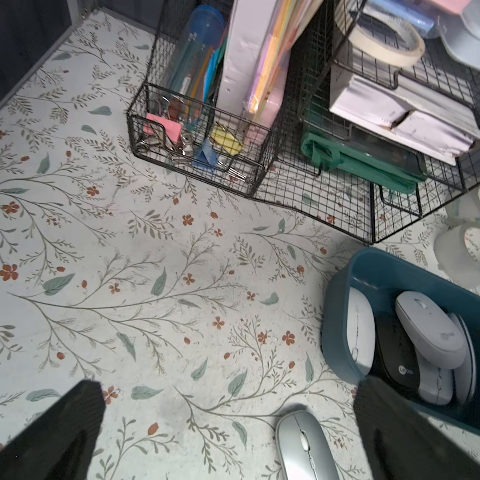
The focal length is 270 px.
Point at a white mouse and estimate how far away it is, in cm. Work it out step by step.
Pixel: (438, 339)
Endpoints: (414, 344), (446, 315)
Size in pixels = sqrt((446 - 414)**2 + (344 - 315)**2) = 43 px
Real size ~ 5.8 cm
Depth = focal length * real size / size in pixels = 270 * 5.8 / 43 = 36.4 cm
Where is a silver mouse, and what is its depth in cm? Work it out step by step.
Pixel: (302, 442)
Endpoints: (279, 455), (327, 443)
Size in pixels = sqrt((327 - 279)**2 + (455 - 443)**2) = 49 px
Real size ~ 5.4 cm
Depth = focal length * real size / size in pixels = 270 * 5.4 / 49 = 29.8 cm
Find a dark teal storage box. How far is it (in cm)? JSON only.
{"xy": [379, 274], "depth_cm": 38.4}
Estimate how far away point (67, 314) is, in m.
0.290
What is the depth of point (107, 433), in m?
0.259
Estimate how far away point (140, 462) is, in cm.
25.7
